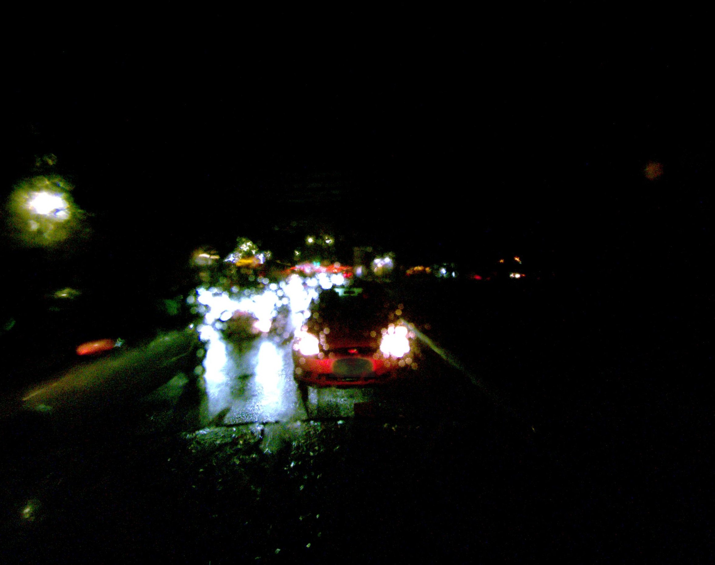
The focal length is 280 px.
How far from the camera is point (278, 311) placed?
9211 mm

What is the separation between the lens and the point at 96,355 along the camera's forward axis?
2.70 meters

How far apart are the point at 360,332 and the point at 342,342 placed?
46 centimetres

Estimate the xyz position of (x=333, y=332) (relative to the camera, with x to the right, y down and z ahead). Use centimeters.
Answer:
(-34, 69, 389)

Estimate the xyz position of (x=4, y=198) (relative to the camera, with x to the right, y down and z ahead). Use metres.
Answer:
(-12.17, -2.89, 9.35)

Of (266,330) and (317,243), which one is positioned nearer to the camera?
(266,330)

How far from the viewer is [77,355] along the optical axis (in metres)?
2.53

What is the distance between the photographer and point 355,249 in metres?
41.7

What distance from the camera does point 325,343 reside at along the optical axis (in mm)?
3713

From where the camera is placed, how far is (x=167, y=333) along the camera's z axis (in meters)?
3.69

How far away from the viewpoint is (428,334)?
6.83 meters

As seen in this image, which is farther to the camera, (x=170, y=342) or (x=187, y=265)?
(x=187, y=265)

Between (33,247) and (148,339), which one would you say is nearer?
(148,339)

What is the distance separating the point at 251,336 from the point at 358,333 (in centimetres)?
523

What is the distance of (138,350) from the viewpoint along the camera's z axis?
10.3 ft

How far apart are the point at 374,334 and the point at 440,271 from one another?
62689 millimetres

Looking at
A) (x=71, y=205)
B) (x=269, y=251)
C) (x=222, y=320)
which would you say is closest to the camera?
(x=222, y=320)

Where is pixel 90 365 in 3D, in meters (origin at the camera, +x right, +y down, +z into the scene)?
(-2.31, 0.71, 2.38)

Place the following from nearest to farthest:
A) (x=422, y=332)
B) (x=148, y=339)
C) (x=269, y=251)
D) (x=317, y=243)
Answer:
(x=148, y=339) → (x=422, y=332) → (x=269, y=251) → (x=317, y=243)

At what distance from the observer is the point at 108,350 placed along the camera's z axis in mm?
2549

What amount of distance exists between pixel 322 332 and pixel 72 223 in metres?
14.4

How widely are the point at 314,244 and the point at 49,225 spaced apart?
68.7 m

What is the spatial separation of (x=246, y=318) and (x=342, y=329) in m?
5.10
